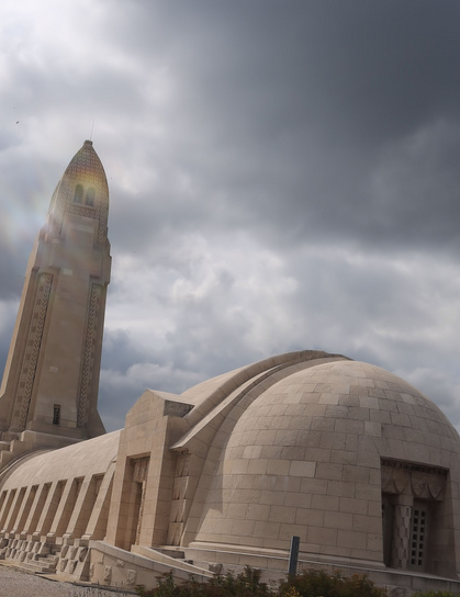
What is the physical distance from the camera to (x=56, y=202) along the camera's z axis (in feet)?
195

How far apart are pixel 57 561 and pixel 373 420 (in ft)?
36.9

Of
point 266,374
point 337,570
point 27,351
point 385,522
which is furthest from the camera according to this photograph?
point 27,351

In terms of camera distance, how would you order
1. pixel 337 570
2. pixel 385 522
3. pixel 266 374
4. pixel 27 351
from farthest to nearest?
pixel 27 351, pixel 266 374, pixel 385 522, pixel 337 570

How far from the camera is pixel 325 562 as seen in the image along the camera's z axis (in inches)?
703

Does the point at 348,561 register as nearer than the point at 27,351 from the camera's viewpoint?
Yes

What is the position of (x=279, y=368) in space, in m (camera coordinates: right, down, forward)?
(1.41, 2.06, 23.88)

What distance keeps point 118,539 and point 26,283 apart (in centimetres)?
3666

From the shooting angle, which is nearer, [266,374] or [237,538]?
[237,538]

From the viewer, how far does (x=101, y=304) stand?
5847 cm

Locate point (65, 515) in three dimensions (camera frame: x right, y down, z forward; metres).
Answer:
(-6.81, 8.96, 32.76)

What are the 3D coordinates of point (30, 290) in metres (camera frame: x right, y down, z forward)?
(-14.55, -0.53, 56.87)

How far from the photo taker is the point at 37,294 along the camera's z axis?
185 feet

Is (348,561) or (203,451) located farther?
(203,451)

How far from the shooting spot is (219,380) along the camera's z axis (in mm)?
24193

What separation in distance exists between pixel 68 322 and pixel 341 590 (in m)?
45.3

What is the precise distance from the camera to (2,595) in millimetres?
14643

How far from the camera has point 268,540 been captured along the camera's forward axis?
1869cm

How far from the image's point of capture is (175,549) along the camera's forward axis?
20.3 m

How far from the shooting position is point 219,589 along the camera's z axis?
9903 mm

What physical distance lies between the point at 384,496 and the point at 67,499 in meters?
17.4

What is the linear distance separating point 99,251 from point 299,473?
4253 centimetres

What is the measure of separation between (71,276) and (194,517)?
128 ft
